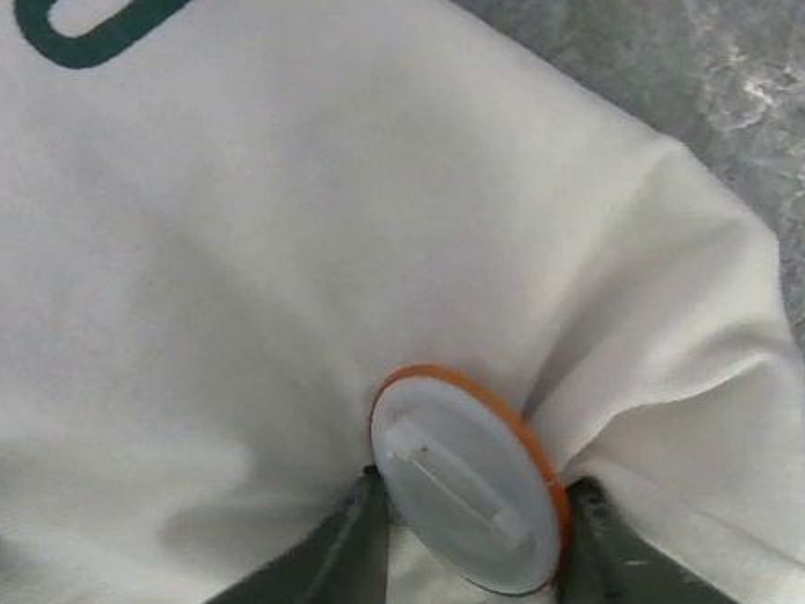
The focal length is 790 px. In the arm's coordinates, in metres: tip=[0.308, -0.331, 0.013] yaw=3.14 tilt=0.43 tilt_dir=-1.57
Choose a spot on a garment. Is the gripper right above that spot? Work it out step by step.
Garment: at (103, 207)
Spot straight below the gripper: (474, 491)
Gap right in the picture ~ -0.051 m
Gap up in the picture ~ 0.057 m
Picture right, in the arm's axes = (cos(yaw), sin(yaw)) = (cos(3.14), sin(3.14)) = (-1.000, 0.002)
Picture up, in the arm's axes = (-sin(yaw), cos(yaw)) = (-0.002, -1.000)
Move = gap right * picture right + gap up * picture up = -0.051 * (-1.000, 0.002) + 0.057 * (-0.002, -1.000) = (0.051, -0.057) m
Goal = tip + move = (0.308, -0.331) + (0.051, -0.057) = (0.359, -0.388) m
Length of the move = sqrt(0.051**2 + (-0.057)**2) = 0.076 m
Lined up (within 0.02 m)? 0.076 >= 0.02, so no
